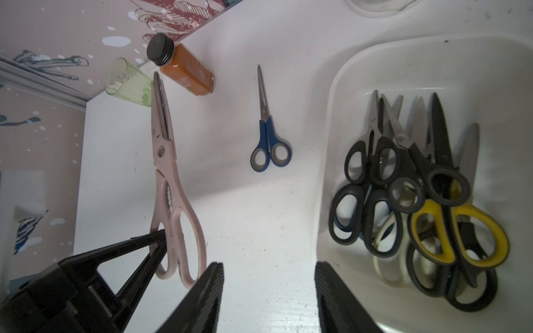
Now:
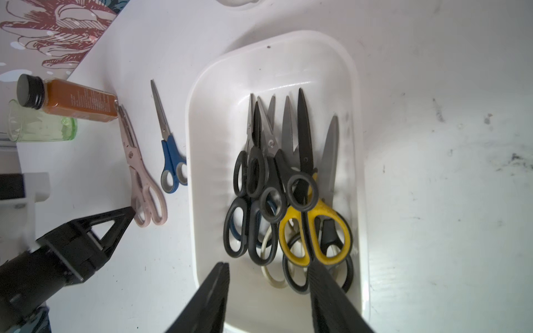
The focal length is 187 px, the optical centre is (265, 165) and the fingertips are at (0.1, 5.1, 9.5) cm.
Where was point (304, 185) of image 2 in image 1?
[446, 181]
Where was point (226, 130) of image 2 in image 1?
[339, 120]
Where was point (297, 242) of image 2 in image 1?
[428, 239]
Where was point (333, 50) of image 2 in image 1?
[527, 51]
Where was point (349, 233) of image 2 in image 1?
[505, 237]
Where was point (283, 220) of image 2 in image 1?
[417, 212]
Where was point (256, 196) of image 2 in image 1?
[385, 183]
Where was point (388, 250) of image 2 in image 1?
out of view
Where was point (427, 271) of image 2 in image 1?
out of view
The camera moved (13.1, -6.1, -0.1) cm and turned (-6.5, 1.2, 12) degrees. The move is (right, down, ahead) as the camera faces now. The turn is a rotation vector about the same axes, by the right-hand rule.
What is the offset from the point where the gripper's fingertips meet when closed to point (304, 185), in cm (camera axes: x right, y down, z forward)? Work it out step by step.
Same point in image 1: (446, 181)
Lens distortion: small
Corrected for the turn = (446, 181) rotated by (6.5, -1.2, -12) degrees = (437, 123)
Parallax in x = 437 - 304 = 133 px
Pixels from centre = 437 - 265 = 172 px
Depth = (focal length × move right - pixels from centre × move ahead) / parallax = (187 × 13.1 - 172 × (-0.1)) / 133 = (2449.7 - (-17.2)) / 133 = 2466.9 / 133 = 18.5 cm
Right of the camera ≈ 3.9 cm
Down from the camera ≈ 1.8 cm
Offset = (right, down, depth) - fingertips = (3.9, 1.8, 18.5) - (0.1, 5.1, 9.5) = (3.8, -3.3, 9.0) cm
Is that point where the fingertips would close? no
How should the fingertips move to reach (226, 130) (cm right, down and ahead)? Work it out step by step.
Same point in image 1: (339, 120)
Lens distortion: small
Corrected for the turn = (339, 120) rotated by (6.5, -1.2, -12) degrees = (324, 83)
Parallax in x = 324 - 226 = 98 px
Pixels from centre = 324 - 265 = 59 px
Depth = (focal length × move right - pixels from centre × move ahead) / parallax = (187 × 13.1 - 59 × (-0.1)) / 98 = (2449.7 - (-5.9)) / 98 = 2455.6 / 98 = 25.1 cm
Right of the camera ≈ -5.3 cm
Down from the camera ≈ -4.4 cm
Offset = (right, down, depth) - fingertips = (-5.3, -4.4, 25.1) - (0.1, 5.1, 9.5) = (-5.4, -9.5, 15.6) cm
Is that point where the fingertips would close? no
